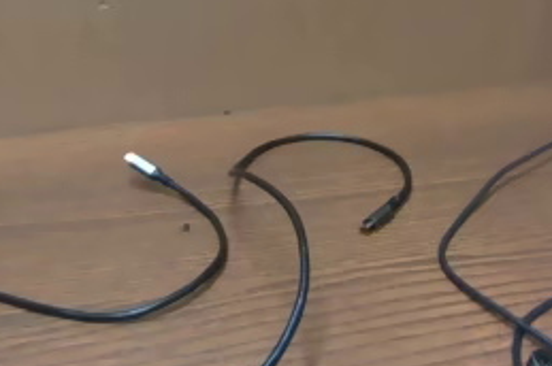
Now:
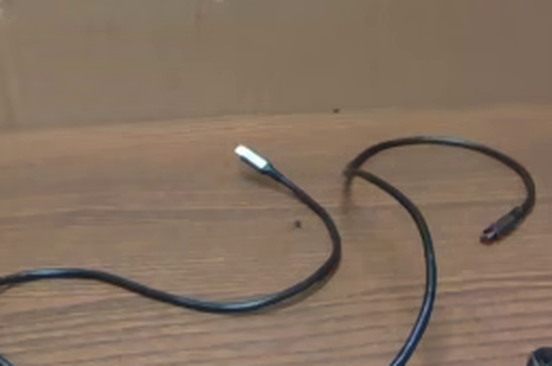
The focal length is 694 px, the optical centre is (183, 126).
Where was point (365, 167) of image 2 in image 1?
[251, 166]
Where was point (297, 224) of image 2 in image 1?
[186, 227]
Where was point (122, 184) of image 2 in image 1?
[12, 198]
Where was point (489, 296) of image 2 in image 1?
[366, 285]
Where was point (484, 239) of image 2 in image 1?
[364, 229]
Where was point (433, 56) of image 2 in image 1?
[317, 54]
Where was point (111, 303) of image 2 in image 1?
out of view
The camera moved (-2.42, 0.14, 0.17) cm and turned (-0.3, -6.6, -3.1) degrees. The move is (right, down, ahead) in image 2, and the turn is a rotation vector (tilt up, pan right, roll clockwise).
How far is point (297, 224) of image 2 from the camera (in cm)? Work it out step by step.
In image 1: (186, 227)
Lens distortion: small
Without the rotation = (186, 227) rotated by (0.3, 6.6, 3.1) degrees = (261, 226)
Shift in x = 261 − 297 = -36 px
Pixels from centre = 261 − 183 = 78 px
Depth = (focal length × move right − pixels from centre × move ahead) / shift = (694 × (-2.42) − 78 × 0.17) / (-36) = (-1679.48 − 13.26) / (-36) = -1692.74 / (-36) = 47.0 cm
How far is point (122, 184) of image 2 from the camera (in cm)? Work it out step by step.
In image 1: (12, 198)
Lens distortion: small
Without the rotation = (12, 198) rotated by (0.3, 6.6, 3.1) degrees = (91, 186)
Shift in x = 91 − 122 = -31 px
Pixels from centre = 91 − 183 = -92 px
Depth = (focal length × move right − pixels from centre × move ahead) / shift = (694 × (-2.42) − (-92) × 0.17) / (-31) = (-1679.48 − (-15.64)) / (-31) = -1663.84 / (-31) = 53.7 cm
